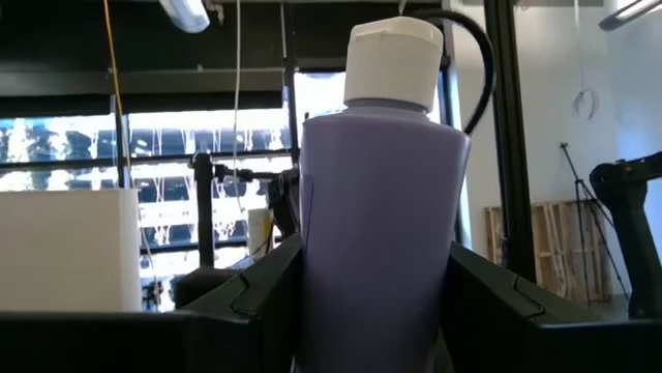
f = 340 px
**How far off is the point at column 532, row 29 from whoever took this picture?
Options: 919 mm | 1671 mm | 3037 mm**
3037 mm

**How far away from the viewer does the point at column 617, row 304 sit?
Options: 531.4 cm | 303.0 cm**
303.0 cm

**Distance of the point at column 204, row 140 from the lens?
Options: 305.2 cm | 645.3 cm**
305.2 cm

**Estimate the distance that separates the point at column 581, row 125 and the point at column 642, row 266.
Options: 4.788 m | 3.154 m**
3.154 m

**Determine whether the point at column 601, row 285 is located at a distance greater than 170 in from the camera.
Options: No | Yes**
No

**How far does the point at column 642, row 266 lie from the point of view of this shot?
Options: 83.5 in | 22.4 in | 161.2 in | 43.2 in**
22.4 in

